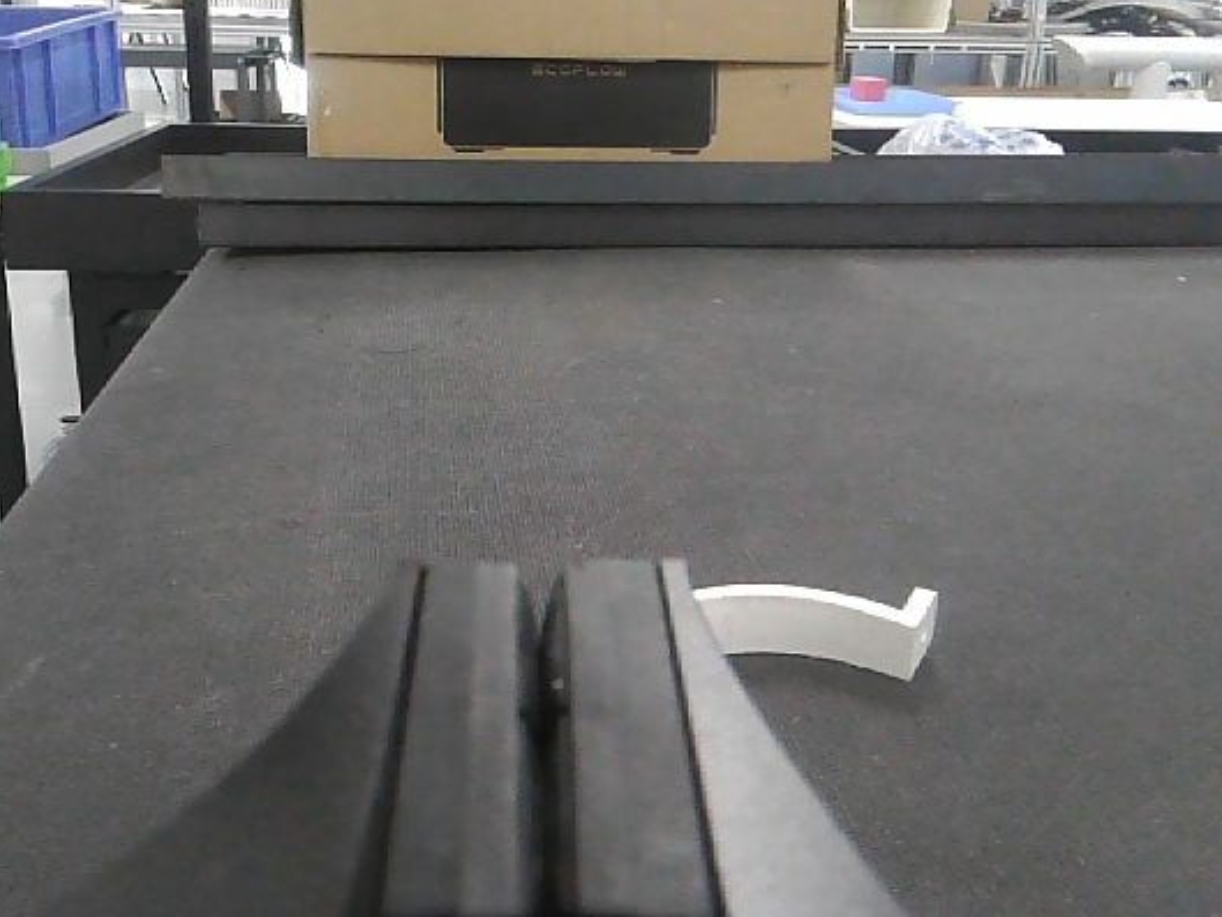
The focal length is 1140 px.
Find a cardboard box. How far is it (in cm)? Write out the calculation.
Location: (490, 28)
Endpoints: (305, 26), (834, 31)
Size in the image = sqrt((834 - 305)**2 + (31 - 26)**2) = 529 px
Real size ~ 45.2 cm
Depth = focal length * real size / size in the image = 1140 * 45.2 / 529 = 97.4 cm
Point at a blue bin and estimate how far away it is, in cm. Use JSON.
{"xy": [40, 68], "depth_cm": 150.6}
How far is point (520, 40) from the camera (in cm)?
95.4
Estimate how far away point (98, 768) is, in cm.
35.5
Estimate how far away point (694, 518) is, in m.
0.512
